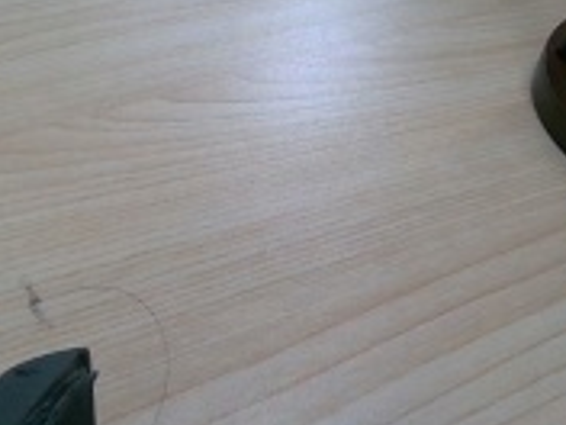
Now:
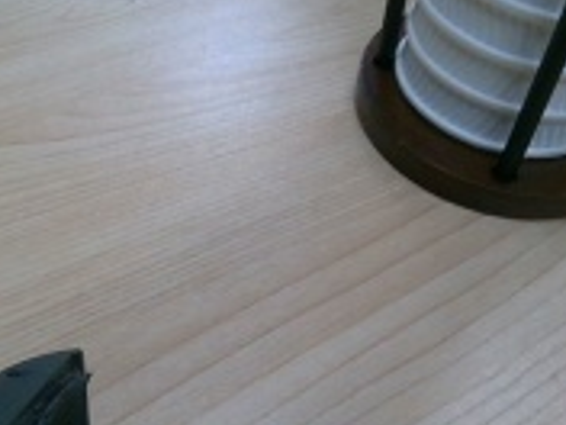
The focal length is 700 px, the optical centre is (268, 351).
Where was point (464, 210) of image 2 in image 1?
out of view
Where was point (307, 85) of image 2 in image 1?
[482, 72]
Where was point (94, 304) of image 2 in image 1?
[276, 264]
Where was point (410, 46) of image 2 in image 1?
out of view
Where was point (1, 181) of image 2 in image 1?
[183, 137]
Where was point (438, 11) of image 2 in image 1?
out of view
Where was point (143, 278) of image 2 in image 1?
[323, 244]
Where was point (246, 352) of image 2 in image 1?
[426, 327]
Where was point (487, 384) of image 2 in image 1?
out of view
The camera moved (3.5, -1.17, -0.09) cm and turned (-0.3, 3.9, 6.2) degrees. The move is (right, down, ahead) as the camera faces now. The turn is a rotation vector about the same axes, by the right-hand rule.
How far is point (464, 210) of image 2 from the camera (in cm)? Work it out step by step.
Match in image 1: out of view, so can't triangulate
Depth ≈ 22.9 cm
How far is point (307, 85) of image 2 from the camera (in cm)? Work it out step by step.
Match in image 1: (482, 72)
Lens distortion: small
Without the rotation = (482, 72) rotated by (0.3, -3.9, -6.2) degrees = (401, 54)
Parallax in x = 401 - 307 = 94 px
Pixels from centre = 401 - 268 = 133 px
Depth = (focal length × move right - pixels from centre × move ahead) / parallax = (700 × 3.5 - 133 × (-0.09)) / 94 = (2450 - (-11.97)) / 94 = 2461.97 / 94 = 26.2 cm
